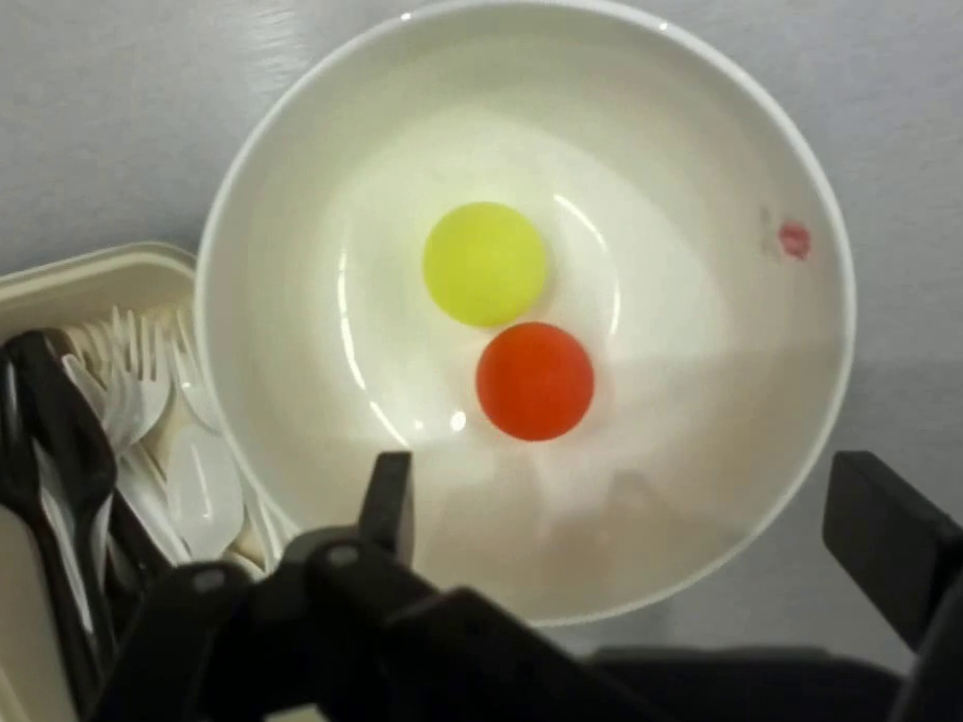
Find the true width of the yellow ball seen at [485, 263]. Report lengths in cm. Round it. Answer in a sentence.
In reality, the yellow ball seen at [485, 263] is 4 cm wide.

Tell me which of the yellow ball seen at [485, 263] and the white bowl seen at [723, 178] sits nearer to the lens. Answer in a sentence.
Weighing the yellow ball seen at [485, 263] against the white bowl seen at [723, 178] for camera distance, the nearer is the white bowl.

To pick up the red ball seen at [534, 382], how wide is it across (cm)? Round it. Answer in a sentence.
The span of the red ball seen at [534, 382] from edge to edge is 4 cm.

